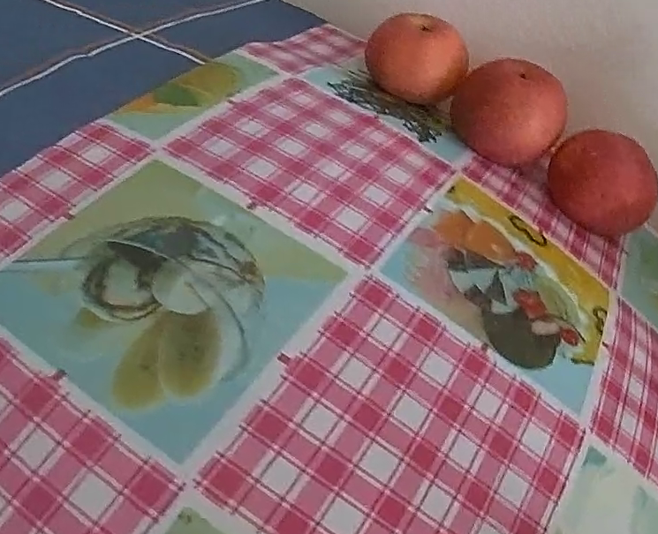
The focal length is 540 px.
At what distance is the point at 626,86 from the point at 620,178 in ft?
0.365

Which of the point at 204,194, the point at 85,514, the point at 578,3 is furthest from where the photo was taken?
the point at 578,3

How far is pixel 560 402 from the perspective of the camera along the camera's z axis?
22.9cm

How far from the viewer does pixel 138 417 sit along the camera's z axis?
0.565ft

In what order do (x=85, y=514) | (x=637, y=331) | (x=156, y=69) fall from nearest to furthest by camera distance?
1. (x=85, y=514)
2. (x=637, y=331)
3. (x=156, y=69)

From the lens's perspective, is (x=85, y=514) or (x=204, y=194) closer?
(x=85, y=514)

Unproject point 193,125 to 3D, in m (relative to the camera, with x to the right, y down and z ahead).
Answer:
(-0.072, -0.082, 0.290)

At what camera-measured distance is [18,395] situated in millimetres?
164

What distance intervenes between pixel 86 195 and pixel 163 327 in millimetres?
86

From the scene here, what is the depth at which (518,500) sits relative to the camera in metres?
0.192

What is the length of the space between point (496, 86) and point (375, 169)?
11.4cm

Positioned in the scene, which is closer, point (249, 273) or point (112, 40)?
point (249, 273)

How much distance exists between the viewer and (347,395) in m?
0.201

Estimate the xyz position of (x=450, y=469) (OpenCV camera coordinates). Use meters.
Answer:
(0.047, 0.075, 0.193)

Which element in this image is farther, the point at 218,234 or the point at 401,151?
the point at 401,151

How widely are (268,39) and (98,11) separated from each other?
141 millimetres

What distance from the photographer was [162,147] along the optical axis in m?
0.272

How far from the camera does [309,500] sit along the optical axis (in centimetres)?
17.0

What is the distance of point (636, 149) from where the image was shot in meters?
0.328

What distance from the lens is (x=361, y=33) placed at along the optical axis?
45.9 centimetres

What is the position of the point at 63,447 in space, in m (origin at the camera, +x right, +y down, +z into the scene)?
(-0.089, 0.056, 0.157)

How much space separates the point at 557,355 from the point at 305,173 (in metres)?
0.156

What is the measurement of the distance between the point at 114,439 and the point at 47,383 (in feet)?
0.111
